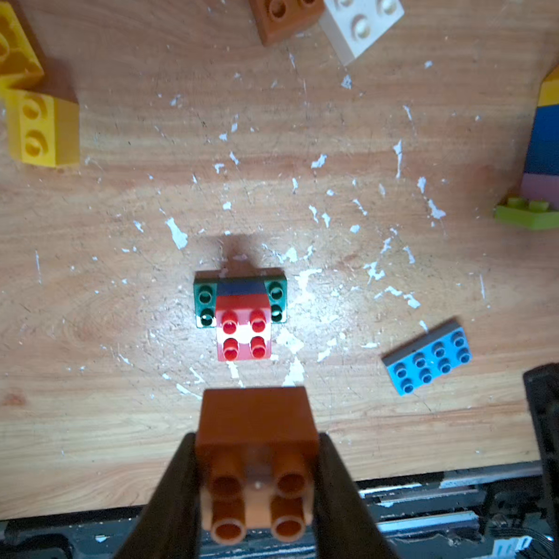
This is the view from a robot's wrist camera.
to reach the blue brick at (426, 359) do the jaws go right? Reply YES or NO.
YES

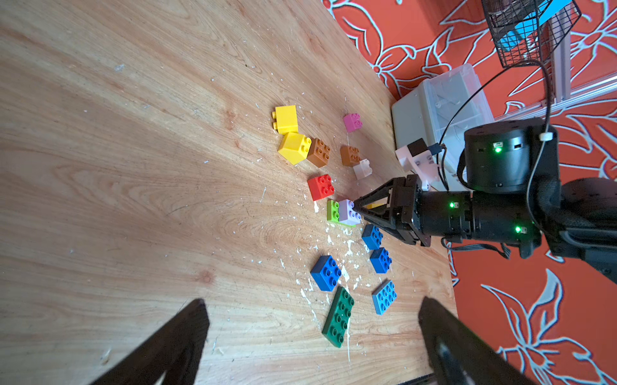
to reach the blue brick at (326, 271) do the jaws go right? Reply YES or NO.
YES

